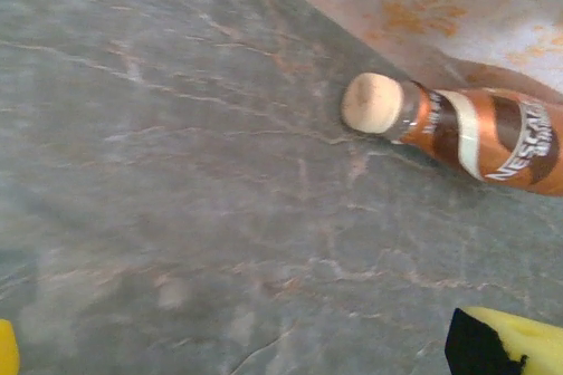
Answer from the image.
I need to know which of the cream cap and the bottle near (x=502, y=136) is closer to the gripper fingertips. the cream cap
